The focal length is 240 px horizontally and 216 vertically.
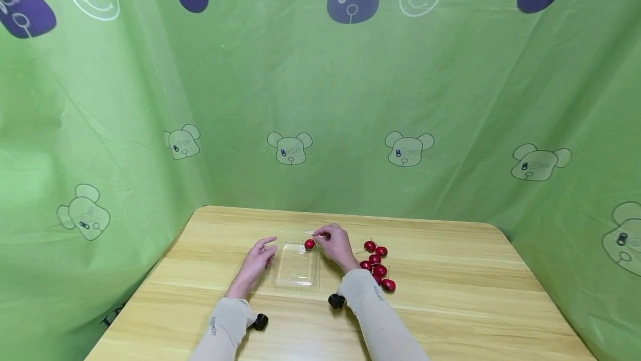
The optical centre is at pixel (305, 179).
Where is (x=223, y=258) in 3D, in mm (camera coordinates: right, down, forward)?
(-234, 251, 692)

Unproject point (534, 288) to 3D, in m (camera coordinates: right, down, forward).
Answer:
(0.565, 0.300, 0.598)

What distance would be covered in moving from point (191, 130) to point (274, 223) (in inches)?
15.93

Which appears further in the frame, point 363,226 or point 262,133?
point 363,226

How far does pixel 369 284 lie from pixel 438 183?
40.6cm

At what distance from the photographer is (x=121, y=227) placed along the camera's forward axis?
55.7 centimetres

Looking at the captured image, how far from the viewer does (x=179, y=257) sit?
68.4 cm

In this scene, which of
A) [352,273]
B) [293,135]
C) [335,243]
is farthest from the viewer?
[293,135]

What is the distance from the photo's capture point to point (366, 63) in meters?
0.53

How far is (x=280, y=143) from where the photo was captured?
2.211ft

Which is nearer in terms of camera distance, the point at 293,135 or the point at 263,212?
the point at 293,135

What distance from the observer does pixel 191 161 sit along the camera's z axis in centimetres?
74.3

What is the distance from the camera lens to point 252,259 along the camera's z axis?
1.964ft

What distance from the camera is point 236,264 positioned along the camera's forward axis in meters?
0.68

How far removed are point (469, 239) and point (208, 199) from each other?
850 millimetres

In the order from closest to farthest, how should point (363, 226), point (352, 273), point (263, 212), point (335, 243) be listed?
point (352, 273) → point (335, 243) → point (363, 226) → point (263, 212)

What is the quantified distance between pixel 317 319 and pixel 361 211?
1.333 ft

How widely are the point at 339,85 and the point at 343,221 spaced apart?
0.44 m

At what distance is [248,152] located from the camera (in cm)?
70.6

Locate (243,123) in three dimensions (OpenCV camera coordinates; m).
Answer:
(-0.164, -0.162, 0.641)

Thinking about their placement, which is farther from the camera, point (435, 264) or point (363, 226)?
point (363, 226)

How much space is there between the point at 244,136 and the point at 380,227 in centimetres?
50.2

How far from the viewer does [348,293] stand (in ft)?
1.64
